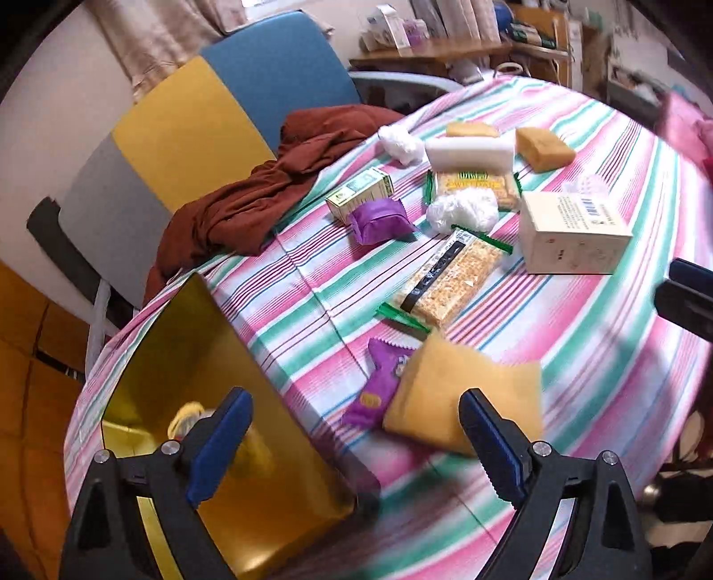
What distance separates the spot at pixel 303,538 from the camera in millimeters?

155

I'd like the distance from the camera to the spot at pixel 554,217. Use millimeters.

157

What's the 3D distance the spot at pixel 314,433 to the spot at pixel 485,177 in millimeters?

294

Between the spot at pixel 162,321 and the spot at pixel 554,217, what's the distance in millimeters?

397

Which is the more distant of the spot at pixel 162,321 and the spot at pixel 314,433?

spot at pixel 162,321

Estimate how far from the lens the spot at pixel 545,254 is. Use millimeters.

172

